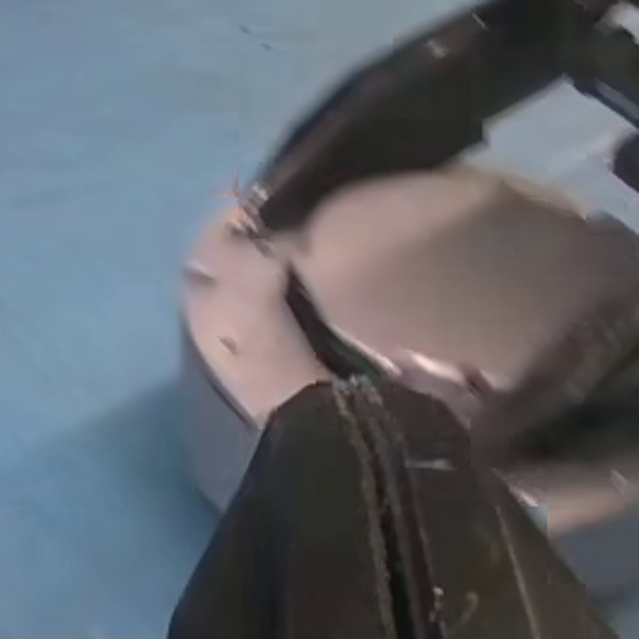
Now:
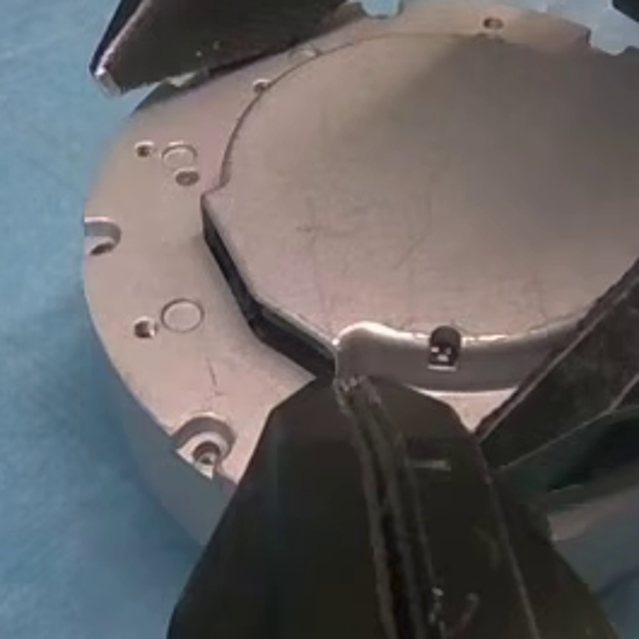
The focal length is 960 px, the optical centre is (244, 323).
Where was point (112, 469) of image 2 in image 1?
[161, 480]
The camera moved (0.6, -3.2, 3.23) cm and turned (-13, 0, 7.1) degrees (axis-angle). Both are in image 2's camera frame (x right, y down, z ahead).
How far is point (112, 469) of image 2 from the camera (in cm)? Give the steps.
Match in image 1: (161, 480)
Lens distortion: small
Corrected for the turn = (161, 480) rotated by (13, 0, -7.1) degrees = (168, 270)
Shift in y = 270 − 469 = -199 px
Pixels from centre = 270 − 323 = -53 px
Depth = (focal length × move down − pixels from centre × move ahead) ÷ shift = (960 × (-3.2) − (-53) × 3.23) ÷ (-199) = (-3072 − (-171.19)) ÷ (-199) = -2900.81 ÷ (-199) = 14.6 cm
